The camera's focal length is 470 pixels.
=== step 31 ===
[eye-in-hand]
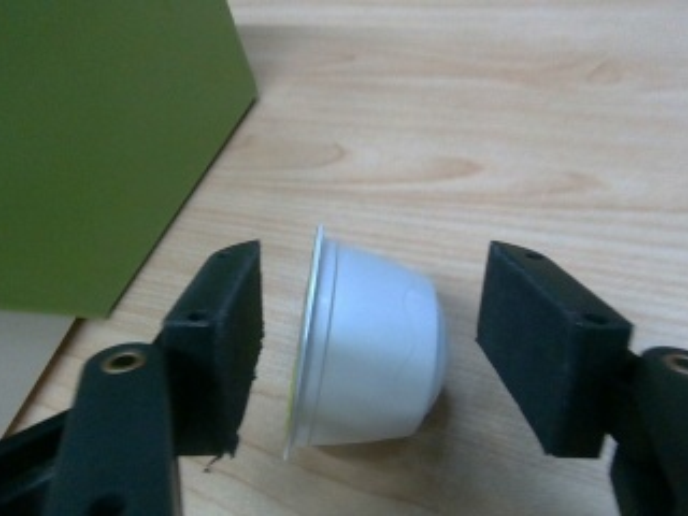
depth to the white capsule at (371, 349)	8.1 cm
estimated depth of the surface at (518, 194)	15.6 cm
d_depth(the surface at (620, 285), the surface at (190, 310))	6.0 cm
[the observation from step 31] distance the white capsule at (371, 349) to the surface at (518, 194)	9.9 cm
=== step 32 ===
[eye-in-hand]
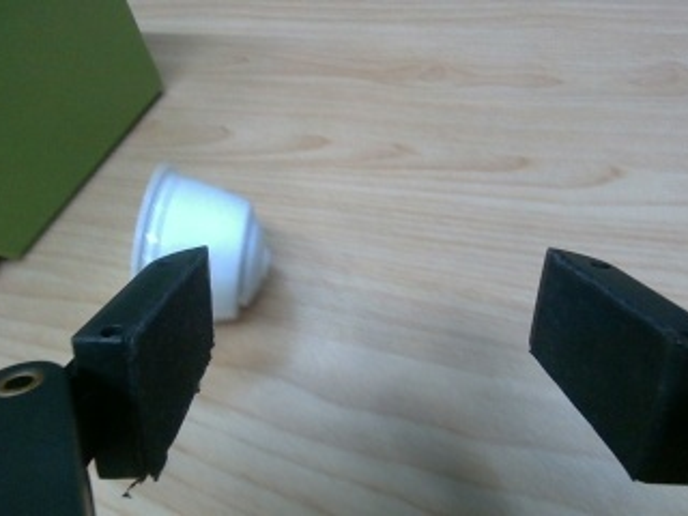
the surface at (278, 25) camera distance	28.2 cm
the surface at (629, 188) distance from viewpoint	17.6 cm
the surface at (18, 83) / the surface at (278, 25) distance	15.9 cm
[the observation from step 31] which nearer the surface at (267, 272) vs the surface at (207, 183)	the surface at (267, 272)
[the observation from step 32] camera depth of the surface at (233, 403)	13.9 cm
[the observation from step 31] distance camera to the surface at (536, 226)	14.8 cm
